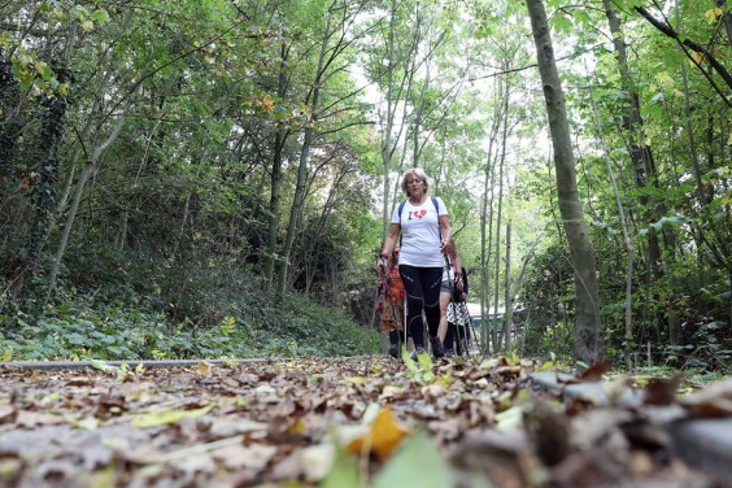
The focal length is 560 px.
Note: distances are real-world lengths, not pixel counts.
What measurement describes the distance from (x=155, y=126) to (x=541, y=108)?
12.2 meters

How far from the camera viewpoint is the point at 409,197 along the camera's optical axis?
21.6ft

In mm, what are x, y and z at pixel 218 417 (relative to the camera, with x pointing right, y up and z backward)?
(-513, -602, -1926)

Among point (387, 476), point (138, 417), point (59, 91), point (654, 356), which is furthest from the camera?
point (654, 356)

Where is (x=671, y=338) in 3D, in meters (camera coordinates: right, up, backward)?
(5.03, -1.55, -9.40)

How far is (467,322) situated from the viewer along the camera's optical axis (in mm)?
7875

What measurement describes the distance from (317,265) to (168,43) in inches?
634

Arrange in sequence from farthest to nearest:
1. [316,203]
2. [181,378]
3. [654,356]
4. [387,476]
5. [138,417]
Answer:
[316,203] > [654,356] > [181,378] > [138,417] > [387,476]

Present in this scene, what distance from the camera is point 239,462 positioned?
126cm

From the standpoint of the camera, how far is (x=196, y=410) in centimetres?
202

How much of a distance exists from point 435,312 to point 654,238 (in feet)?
17.6

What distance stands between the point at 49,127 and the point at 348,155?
14.8m

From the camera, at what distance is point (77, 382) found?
11.0 feet

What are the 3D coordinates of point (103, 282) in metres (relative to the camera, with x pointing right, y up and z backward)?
(-5.60, -0.81, -11.72)

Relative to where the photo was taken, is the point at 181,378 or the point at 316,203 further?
the point at 316,203

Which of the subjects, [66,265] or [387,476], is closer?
[387,476]

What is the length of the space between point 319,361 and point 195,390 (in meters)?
4.69

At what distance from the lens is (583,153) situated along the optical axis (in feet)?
41.1

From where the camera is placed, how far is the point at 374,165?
66.5ft

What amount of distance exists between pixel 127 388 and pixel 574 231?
10.7 feet

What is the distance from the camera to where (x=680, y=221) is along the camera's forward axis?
12.8ft

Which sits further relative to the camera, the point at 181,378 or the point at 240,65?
the point at 240,65

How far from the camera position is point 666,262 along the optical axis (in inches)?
387
